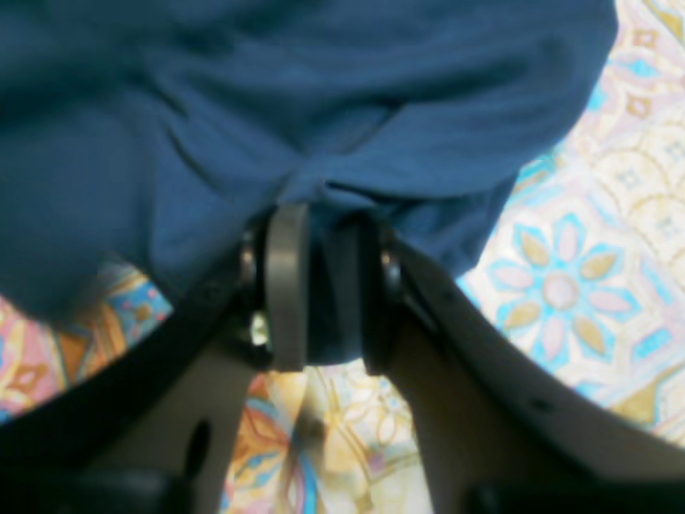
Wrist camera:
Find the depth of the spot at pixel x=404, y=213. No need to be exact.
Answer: Somewhere near 6 inches.
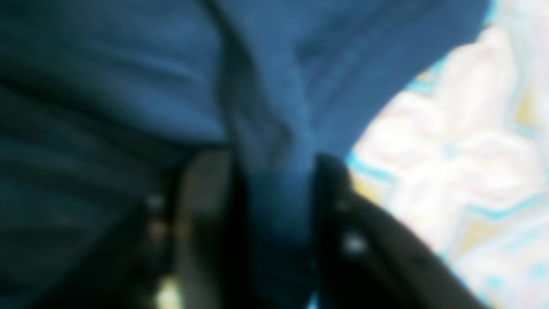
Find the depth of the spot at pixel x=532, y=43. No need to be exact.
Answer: Somewhere near 7 inches.
